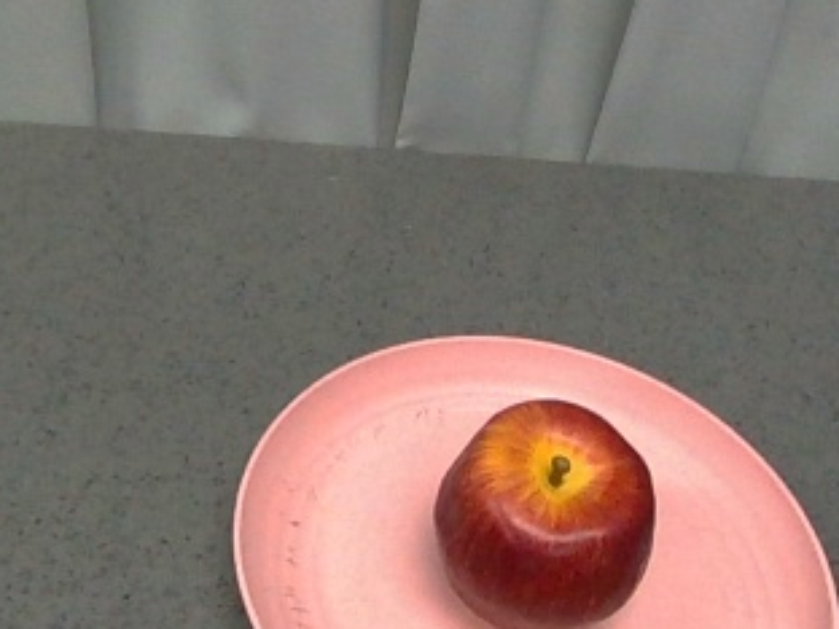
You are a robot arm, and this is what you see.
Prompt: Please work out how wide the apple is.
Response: 75 millimeters

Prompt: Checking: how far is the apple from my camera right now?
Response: 370 millimeters

